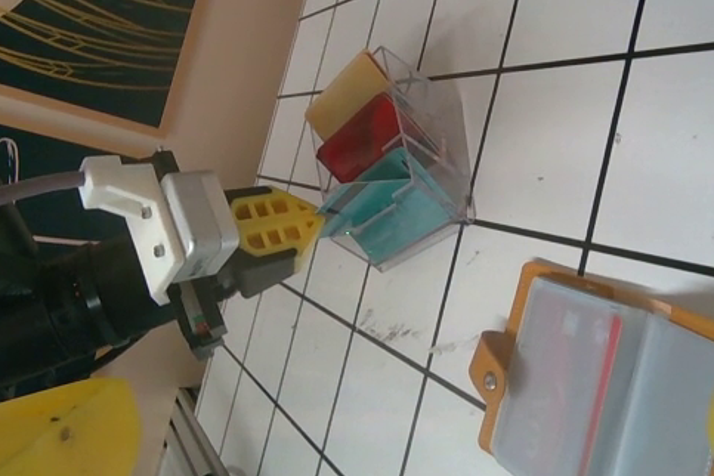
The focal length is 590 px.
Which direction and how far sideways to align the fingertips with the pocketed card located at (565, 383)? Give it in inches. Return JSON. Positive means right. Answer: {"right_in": 2.7}
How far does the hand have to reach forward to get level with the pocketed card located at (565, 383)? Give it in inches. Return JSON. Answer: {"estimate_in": 5.2}
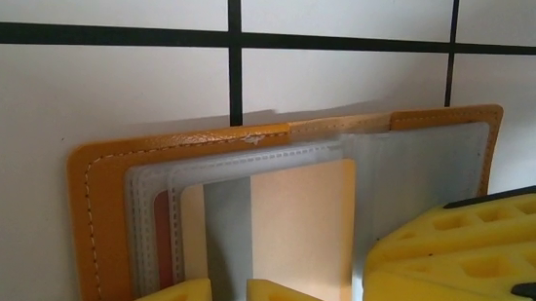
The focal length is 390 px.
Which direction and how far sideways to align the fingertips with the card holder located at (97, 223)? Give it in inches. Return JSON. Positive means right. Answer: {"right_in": -1.1}
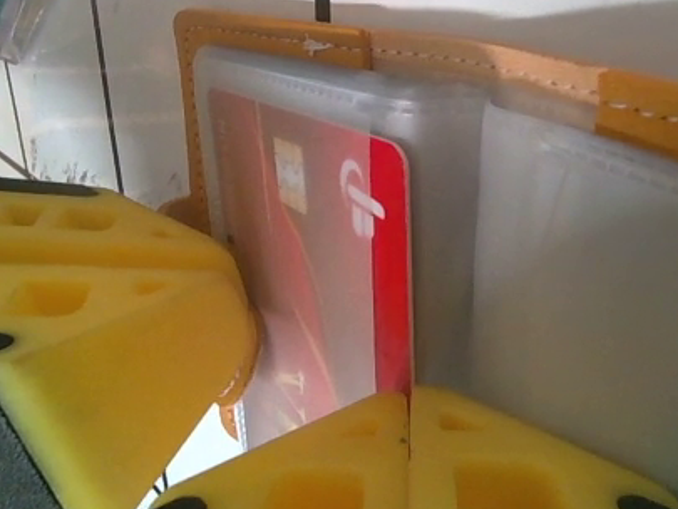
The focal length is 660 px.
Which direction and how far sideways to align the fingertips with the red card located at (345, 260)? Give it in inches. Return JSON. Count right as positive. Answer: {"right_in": -0.4}
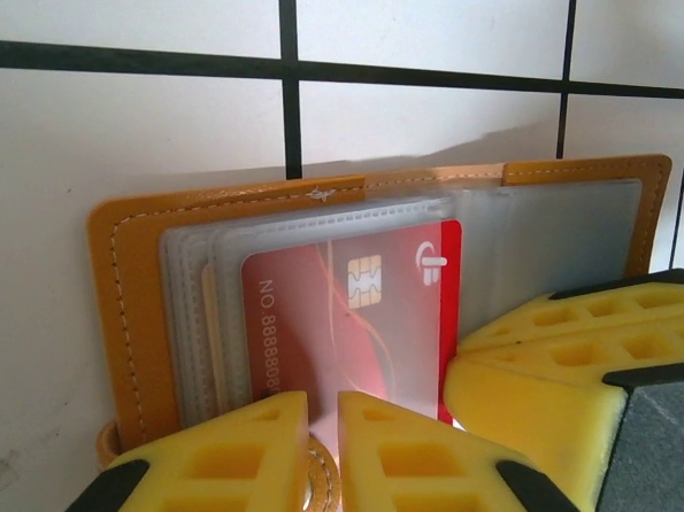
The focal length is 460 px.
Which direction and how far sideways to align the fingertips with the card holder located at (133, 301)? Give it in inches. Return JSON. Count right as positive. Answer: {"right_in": -1.3}
